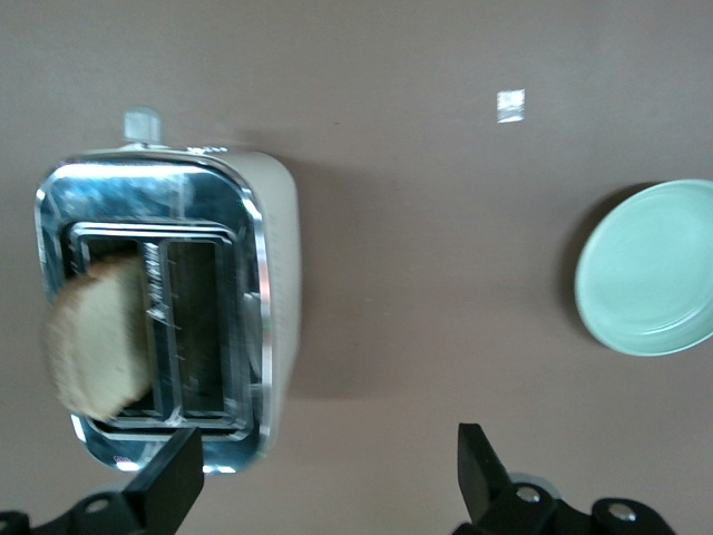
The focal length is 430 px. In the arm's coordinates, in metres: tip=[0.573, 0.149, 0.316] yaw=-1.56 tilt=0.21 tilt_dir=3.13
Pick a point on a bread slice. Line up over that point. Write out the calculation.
Bread slice: pixel (98, 348)
Spot straight below the gripper: (350, 244)
Error right in the picture: about -0.158 m
Error up in the picture: about -0.015 m
Picture right, in the arm's axes = (cos(yaw), sin(yaw)) = (cos(-1.56), sin(-1.56)) = (0.011, -1.000)
Picture up, in the arm's axes = (-sin(yaw), cos(yaw)) = (1.000, 0.011)
Move = error right * picture right + error up * picture up = -0.158 * (0.011, -1.000) + (-0.015) * (1.000, 0.011) = (-0.017, 0.158) m
Target = tip + move = (0.573, 0.149) + (-0.017, 0.158) = (0.556, 0.307) m
Length of the move = sqrt((-0.017)^2 + 0.158^2) = 0.159 m
Lined up before the move (within 0.02 m)? 0.159 >= 0.02, so no
